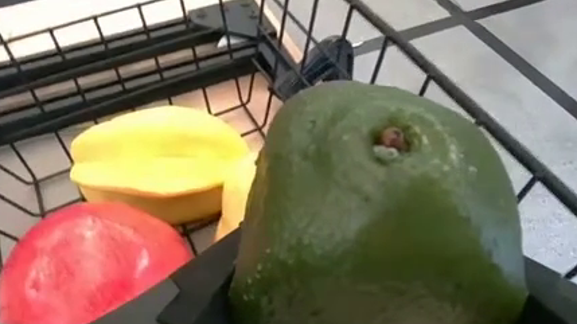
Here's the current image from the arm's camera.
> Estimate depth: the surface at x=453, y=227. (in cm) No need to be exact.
6 cm
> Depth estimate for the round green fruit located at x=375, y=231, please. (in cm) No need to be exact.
6 cm
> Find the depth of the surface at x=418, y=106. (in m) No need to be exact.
0.07 m
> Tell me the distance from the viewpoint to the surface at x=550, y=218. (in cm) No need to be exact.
124 cm
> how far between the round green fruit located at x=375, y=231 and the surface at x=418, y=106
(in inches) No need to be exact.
1 in
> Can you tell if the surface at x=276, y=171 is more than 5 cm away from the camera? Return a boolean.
true
